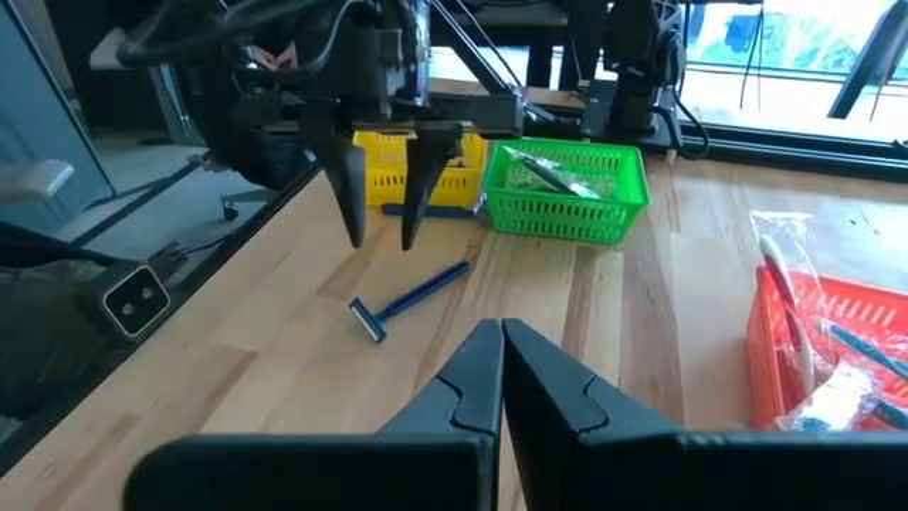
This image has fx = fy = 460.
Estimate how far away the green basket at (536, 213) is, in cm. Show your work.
True span ≈ 15.4 cm
Opposite edges: (483, 183), (648, 198)
Span in pixels = √((648 - 483)² + (198 - 183)²) = 166 px
Depth = focal length × true span / span in pixels = 460 × 15.4 / 166 = 42.7 cm
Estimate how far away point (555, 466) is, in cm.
6.5
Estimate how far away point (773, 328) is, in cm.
31.3
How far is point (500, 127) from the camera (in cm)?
27.1
